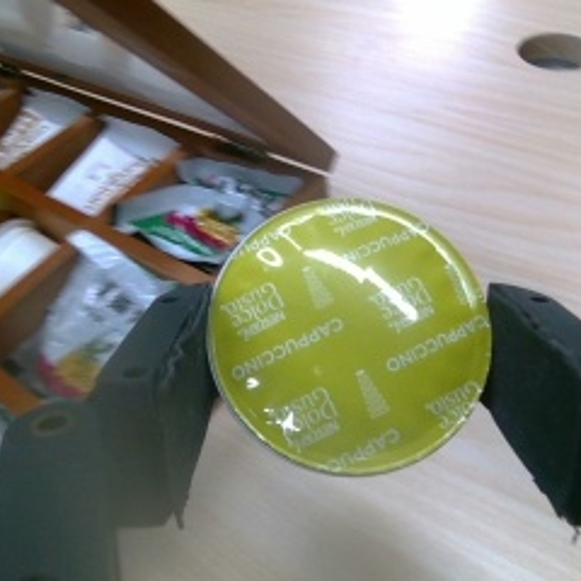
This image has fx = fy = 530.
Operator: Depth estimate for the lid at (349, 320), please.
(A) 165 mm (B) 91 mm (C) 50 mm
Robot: B
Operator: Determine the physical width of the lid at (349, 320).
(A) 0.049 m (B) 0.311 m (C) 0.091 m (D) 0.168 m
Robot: A
